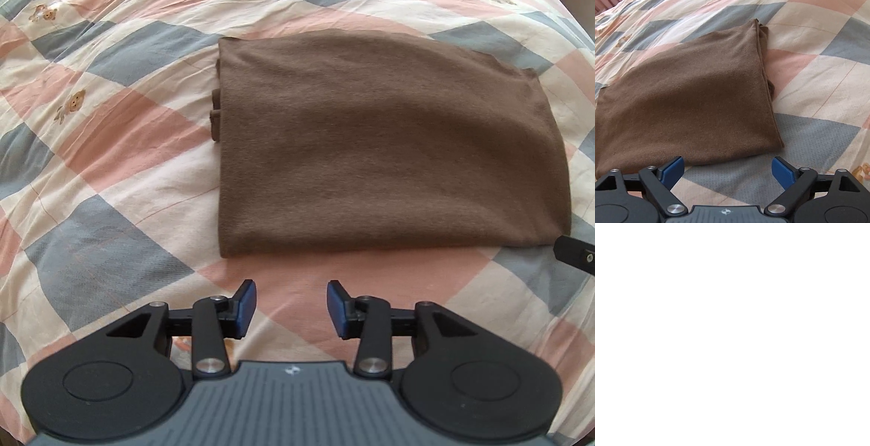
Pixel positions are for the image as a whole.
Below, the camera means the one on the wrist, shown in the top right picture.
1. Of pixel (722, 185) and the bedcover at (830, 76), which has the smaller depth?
pixel (722, 185)
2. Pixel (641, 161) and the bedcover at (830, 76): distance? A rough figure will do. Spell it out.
thirty-one centimetres
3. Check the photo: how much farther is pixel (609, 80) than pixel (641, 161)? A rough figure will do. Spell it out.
sixteen centimetres
